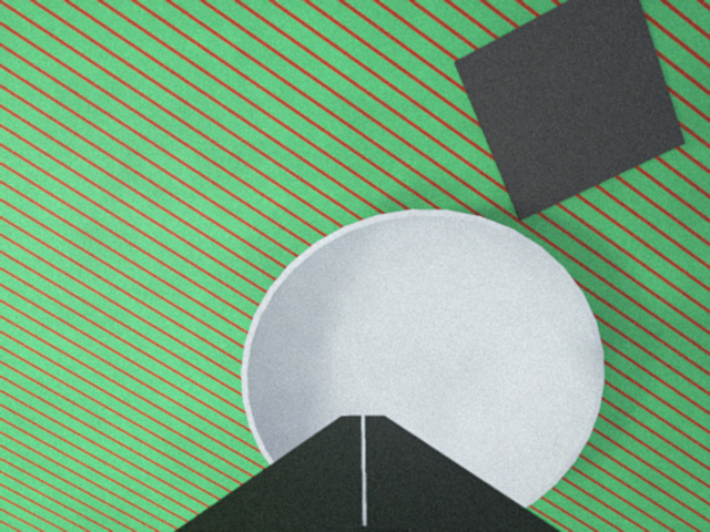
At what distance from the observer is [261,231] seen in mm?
236

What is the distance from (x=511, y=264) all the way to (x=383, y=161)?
0.09 metres

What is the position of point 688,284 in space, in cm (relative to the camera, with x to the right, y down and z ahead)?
(20.4, 1.1, 23.5)

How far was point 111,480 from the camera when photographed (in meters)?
0.28

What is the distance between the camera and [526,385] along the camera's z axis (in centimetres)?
23.4

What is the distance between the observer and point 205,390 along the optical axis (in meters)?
0.26

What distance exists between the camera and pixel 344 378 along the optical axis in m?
0.25

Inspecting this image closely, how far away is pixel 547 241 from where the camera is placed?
232 mm

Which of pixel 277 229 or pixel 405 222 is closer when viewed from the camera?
pixel 405 222

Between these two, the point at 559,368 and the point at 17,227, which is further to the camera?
the point at 17,227

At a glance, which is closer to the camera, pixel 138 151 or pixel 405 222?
pixel 405 222

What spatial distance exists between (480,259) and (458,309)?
3.9cm

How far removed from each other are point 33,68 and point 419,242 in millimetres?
242

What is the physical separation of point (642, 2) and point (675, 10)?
1.8cm

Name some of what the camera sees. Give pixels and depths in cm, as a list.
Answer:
- tile (570, 101): 21.3 cm
- bowl (430, 347): 24.5 cm

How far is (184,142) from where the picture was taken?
226mm

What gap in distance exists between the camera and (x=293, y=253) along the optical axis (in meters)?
0.24

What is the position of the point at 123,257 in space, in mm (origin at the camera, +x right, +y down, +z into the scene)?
(-146, -5, 242)
